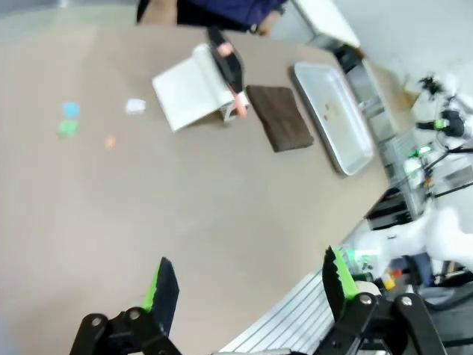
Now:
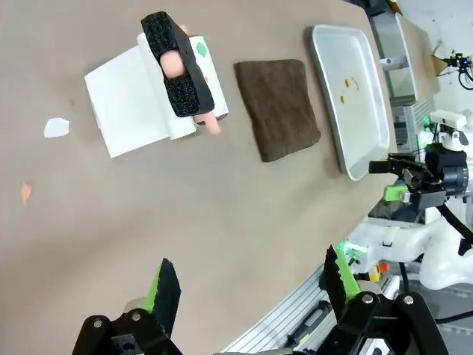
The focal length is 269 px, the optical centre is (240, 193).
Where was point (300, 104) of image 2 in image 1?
[293, 115]
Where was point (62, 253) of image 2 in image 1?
[133, 192]
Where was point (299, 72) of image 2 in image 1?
[289, 96]
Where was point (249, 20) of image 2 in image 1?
[249, 60]
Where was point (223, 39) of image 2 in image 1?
hidden
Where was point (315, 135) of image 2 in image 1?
[310, 137]
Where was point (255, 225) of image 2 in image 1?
[277, 198]
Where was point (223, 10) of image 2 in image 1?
hidden
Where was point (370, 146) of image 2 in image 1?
[356, 155]
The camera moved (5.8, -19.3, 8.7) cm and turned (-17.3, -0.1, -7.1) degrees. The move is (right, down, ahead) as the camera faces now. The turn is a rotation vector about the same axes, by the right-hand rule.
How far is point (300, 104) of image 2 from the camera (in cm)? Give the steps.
Match in image 1: (293, 115)
Lens distortion: too large to triangulate
Estimated depth ~ 47.0 cm
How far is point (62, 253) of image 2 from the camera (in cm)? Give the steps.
Match in image 1: (133, 192)
Lens distortion: too large to triangulate
Estimated depth ~ 25.2 cm
